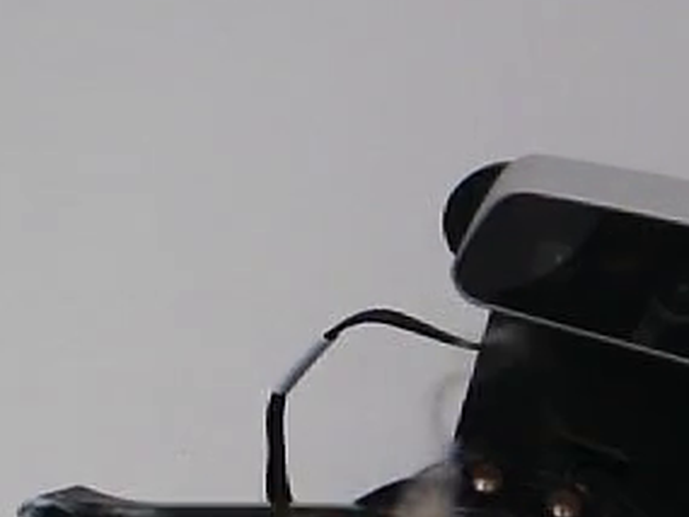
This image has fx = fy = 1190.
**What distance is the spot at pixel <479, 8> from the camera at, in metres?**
0.577m.

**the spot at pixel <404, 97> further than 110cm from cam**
No

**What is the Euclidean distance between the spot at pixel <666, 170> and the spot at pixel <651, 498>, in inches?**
Around 15.5in.

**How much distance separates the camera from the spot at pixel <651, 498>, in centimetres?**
22.0cm from the camera.

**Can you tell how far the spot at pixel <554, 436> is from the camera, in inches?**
Roughly 8.6in from the viewpoint.

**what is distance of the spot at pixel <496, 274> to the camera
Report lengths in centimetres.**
It's roughly 21.4cm from the lens.

